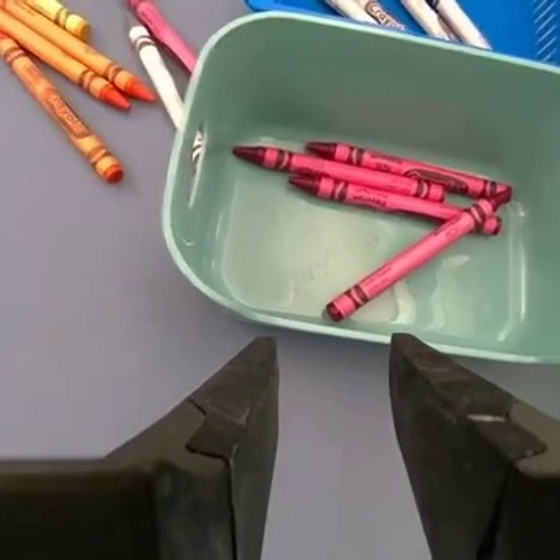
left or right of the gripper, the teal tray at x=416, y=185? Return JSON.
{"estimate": "right"}

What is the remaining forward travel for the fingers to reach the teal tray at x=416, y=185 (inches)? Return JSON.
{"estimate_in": 4.8}

